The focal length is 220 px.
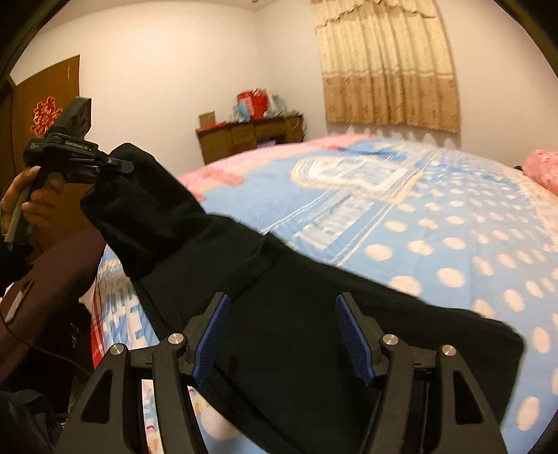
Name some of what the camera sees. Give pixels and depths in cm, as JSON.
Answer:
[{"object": "brown cabinet", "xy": [251, 136], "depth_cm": 192.3}]

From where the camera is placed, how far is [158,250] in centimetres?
24.4

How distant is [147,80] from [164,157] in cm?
91.7

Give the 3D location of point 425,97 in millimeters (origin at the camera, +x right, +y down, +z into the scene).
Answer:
(1350, -1317, 1317)

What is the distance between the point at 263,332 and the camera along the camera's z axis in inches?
5.59

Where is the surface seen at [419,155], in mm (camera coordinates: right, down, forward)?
(522, -315, 641)

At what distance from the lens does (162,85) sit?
5.038ft

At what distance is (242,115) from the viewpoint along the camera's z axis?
212.7cm

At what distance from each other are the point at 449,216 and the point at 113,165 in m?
0.488

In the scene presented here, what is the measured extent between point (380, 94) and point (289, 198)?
6.740 ft

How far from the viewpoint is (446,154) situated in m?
0.725

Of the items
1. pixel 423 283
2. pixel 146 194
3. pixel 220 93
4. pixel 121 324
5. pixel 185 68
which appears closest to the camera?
pixel 423 283

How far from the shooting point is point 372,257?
21.4 centimetres

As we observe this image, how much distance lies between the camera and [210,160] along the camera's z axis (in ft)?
6.820

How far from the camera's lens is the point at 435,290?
15.4 cm

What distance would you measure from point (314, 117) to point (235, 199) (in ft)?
7.878

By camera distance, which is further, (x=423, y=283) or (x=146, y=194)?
(x=146, y=194)

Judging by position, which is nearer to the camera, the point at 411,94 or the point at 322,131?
the point at 411,94
